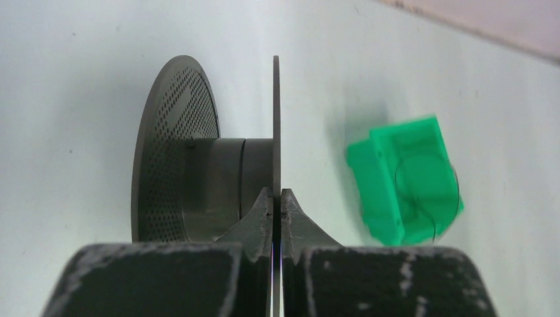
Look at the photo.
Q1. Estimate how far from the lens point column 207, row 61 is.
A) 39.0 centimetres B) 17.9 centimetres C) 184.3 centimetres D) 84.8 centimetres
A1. A

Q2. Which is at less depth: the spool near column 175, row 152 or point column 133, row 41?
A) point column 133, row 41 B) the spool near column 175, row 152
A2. B

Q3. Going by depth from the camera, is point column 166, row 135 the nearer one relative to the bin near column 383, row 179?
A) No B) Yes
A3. B

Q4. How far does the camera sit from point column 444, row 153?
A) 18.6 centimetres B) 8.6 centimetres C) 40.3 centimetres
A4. C

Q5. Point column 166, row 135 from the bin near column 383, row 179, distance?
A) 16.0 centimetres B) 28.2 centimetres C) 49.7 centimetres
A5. B

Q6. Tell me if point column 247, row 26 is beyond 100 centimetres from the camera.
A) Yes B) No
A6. B

